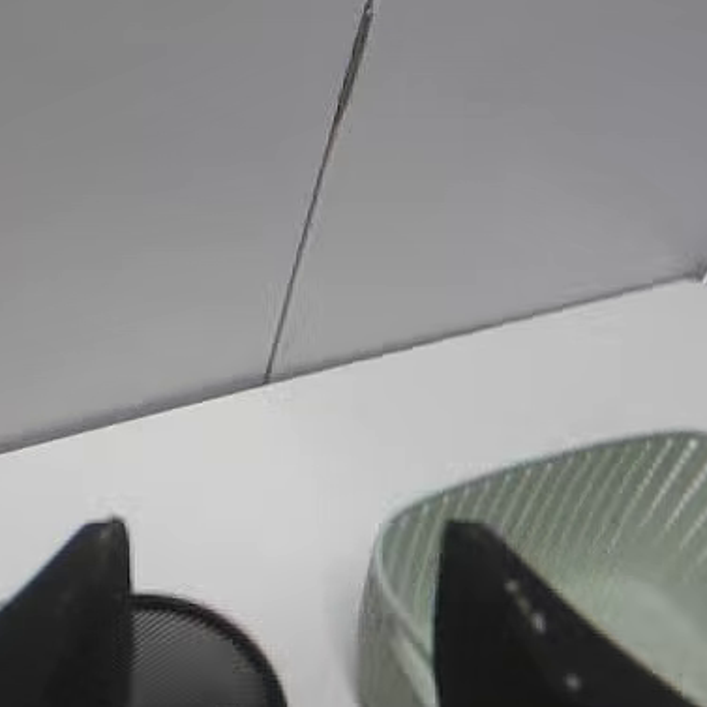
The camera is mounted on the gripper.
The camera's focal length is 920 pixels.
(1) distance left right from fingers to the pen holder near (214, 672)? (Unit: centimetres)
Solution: 1.8 cm left
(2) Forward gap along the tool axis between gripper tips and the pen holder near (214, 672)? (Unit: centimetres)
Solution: approx. 12.2 cm
